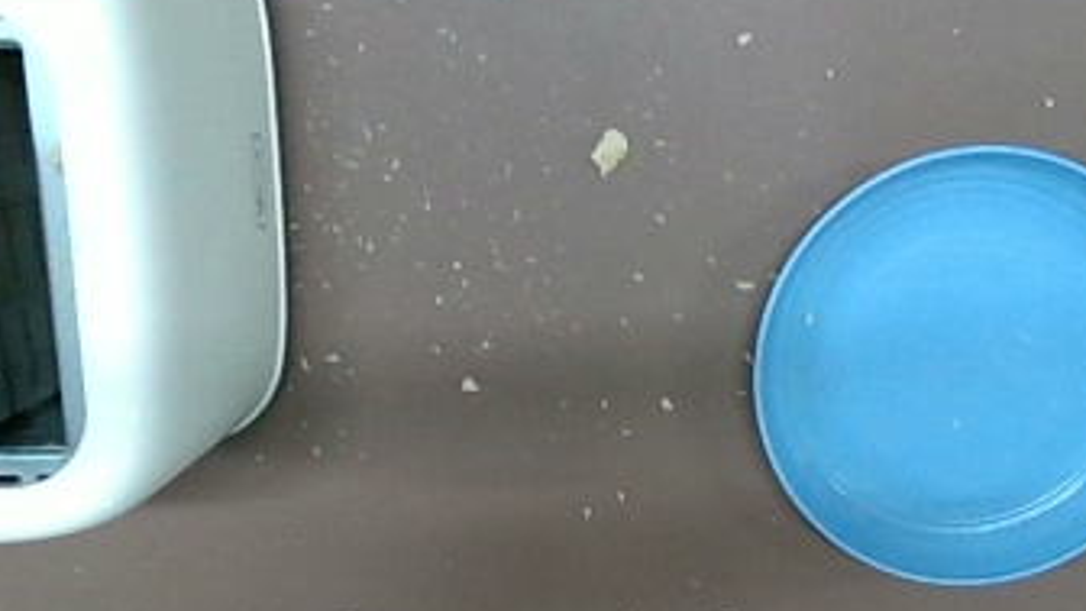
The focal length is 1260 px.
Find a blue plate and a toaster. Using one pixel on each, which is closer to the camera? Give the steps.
Blue plate: at (980, 337), depth ≈ 57.0 cm
Toaster: at (56, 17), depth ≈ 37.6 cm
Comparison: 37.6 < 57.0
Closer: toaster
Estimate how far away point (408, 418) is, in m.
0.571
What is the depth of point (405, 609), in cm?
58.9
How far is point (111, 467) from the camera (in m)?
0.405
